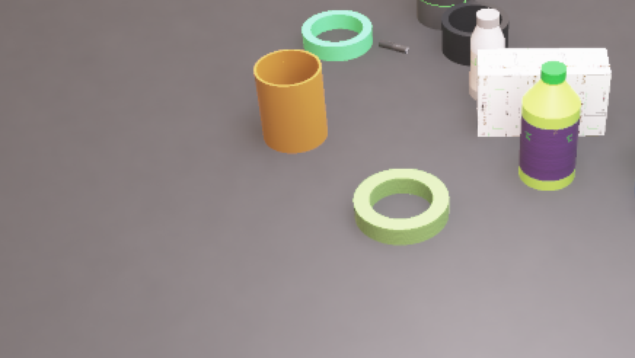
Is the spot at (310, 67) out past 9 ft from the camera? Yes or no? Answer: No.
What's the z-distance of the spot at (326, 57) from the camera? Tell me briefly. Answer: 5.2 ft from the camera.
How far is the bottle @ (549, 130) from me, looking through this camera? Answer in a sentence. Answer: I'd estimate 4.1 ft.
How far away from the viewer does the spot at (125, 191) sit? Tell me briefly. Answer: Depth: 4.5 ft.
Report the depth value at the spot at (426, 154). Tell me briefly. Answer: Close to 4.6 ft.
